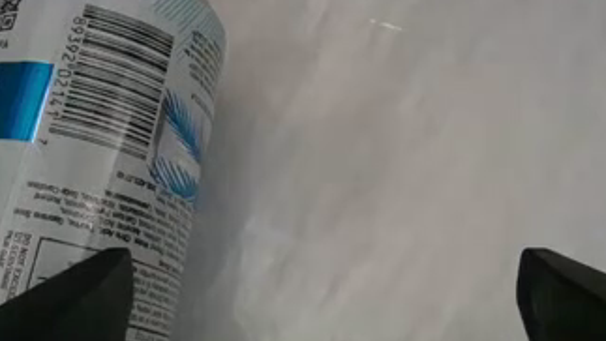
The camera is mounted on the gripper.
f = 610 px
Say the depth of the spot at pixel <383, 2>.
[A] 9 cm
[B] 5 cm
[C] 18 cm
[D] 35 cm
[C]
Find the real distance, not the image one, between the spot at pixel <297, 19> and the spot at pixel <235, 214>.
[A] 3 cm
[B] 6 cm
[C] 22 cm
[D] 12 cm
[B]
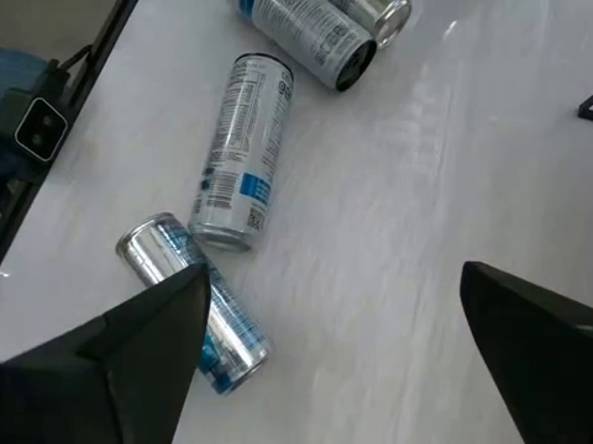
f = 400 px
Say the depth of the spot at pixel <22, 276>.
[A] 15 cm
[B] 33 cm
[B]
Find the real distance, not the image one, between the spot at pixel <211, 190> and the spot at pixel <253, 255>.
[A] 5 cm
[B] 7 cm
[B]
